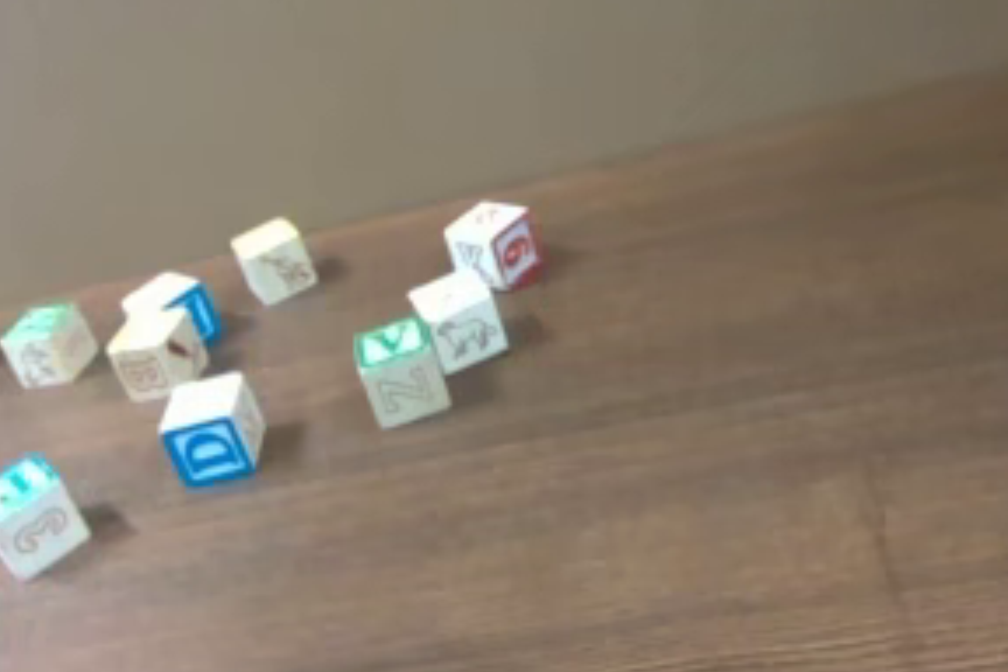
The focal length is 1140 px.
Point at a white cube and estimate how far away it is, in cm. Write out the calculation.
Position in the image: (26, 509)
Endpoints: (0, 473), (55, 558)
Size in the image = √((55 - 0)² + (558 - 473)²) = 101 px
Physical size ≈ 3.9 cm
Depth = focal length × physical size / size in the image = 1140 × 3.9 / 101 = 44.0 cm
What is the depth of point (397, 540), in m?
0.394
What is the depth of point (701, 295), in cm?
48.6
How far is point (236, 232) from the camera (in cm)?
65.7
